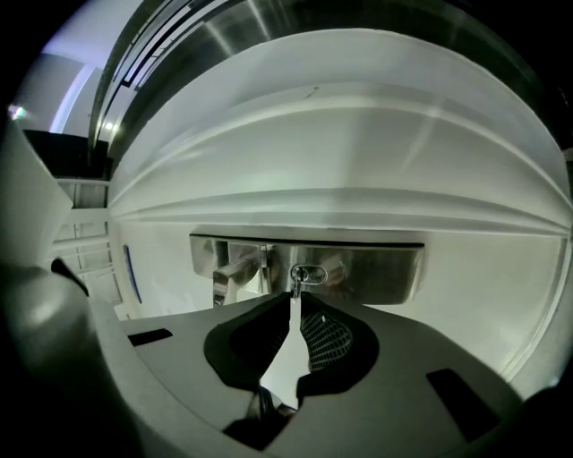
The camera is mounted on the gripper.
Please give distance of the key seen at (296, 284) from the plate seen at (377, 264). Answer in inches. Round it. Around 4 inches, point to point.
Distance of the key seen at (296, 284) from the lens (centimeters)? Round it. Close to 15 centimeters.
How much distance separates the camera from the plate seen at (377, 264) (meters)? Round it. I'd say 0.13 meters.
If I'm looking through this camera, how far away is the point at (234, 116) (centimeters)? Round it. Roughly 11 centimeters.
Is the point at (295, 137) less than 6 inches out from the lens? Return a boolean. true
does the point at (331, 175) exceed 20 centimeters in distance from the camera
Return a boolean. false
